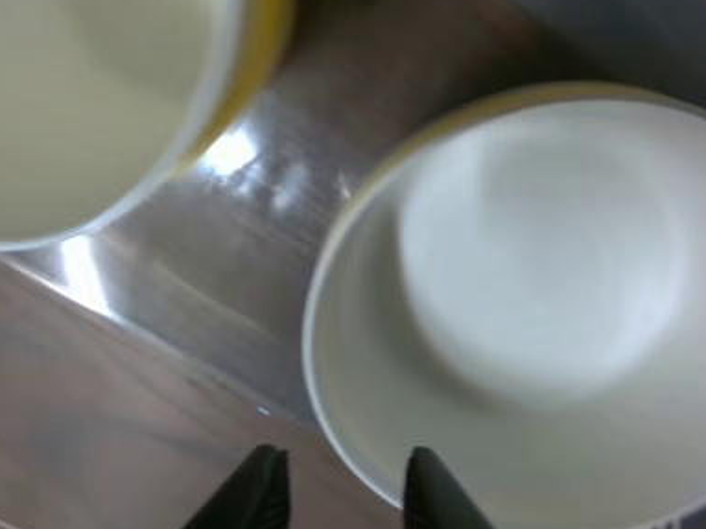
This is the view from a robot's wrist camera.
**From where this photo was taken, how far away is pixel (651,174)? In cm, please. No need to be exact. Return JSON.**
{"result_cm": 19}

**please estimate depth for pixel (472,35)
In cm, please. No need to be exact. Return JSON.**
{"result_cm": 18}

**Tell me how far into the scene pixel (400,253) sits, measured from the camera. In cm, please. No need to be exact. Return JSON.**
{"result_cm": 20}

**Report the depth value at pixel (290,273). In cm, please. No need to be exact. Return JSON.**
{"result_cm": 21}

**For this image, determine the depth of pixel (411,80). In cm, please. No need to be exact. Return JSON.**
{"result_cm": 18}

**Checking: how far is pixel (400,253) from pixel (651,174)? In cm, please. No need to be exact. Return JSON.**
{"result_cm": 8}

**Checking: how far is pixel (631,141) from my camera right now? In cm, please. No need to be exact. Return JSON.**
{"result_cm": 18}

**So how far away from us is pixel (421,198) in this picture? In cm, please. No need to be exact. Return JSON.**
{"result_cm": 19}

